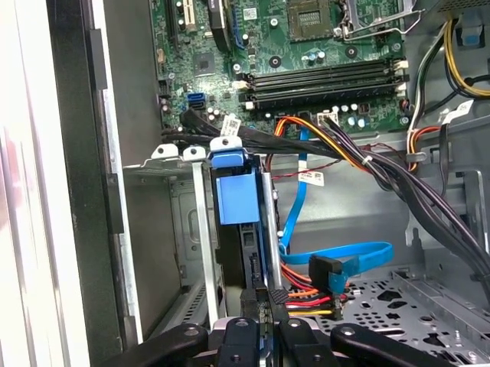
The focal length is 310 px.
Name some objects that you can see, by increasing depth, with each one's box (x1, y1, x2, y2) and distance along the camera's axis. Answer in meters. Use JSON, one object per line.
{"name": "black cable bundle", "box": [327, 121, 490, 304], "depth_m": 0.202}
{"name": "black cable bundle", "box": [439, 124, 449, 197], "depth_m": 0.232}
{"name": "yellow cable", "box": [275, 116, 366, 171], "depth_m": 0.247}
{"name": "black cable bundle", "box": [162, 109, 339, 159], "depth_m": 0.257}
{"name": "yellow cable", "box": [409, 132, 418, 172], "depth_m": 0.271}
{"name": "yellow cable", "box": [444, 20, 490, 96], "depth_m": 0.274}
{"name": "black RAM slot", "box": [247, 82, 400, 110], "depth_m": 0.277}
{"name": "black cable bundle", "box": [413, 38, 443, 128], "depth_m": 0.290}
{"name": "CPU socket", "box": [288, 0, 332, 41], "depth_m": 0.299}
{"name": "black cable bundle", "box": [424, 60, 490, 115], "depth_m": 0.299}
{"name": "black RAM slot", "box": [165, 0, 178, 50], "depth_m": 0.302}
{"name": "green motherboard", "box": [151, 0, 407, 133], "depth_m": 0.303}

